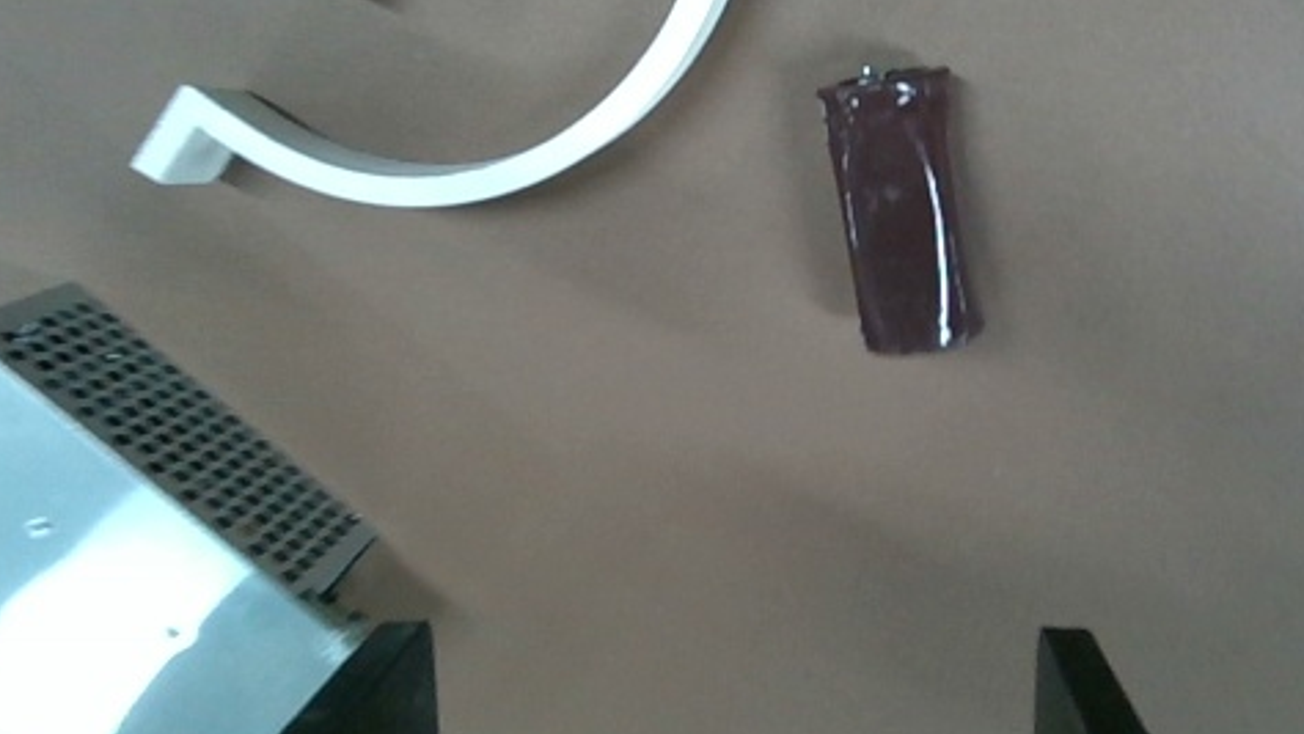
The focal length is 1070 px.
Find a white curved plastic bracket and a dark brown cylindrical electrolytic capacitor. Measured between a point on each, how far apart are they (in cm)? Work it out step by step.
White curved plastic bracket: at (202, 130), depth ≈ 24.5 cm
Dark brown cylindrical electrolytic capacitor: at (887, 116), depth ≈ 23.4 cm
Offset across the image ≈ 15.7 cm
Depth offset = 24.5 − 23.4 = 1.1 cm
Distance = √(offset across the image² + depth offset²) = √(15.7² + 1.1²) = 15.7 cm
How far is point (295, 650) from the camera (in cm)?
26.2
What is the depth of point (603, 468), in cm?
28.1
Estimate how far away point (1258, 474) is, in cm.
26.5
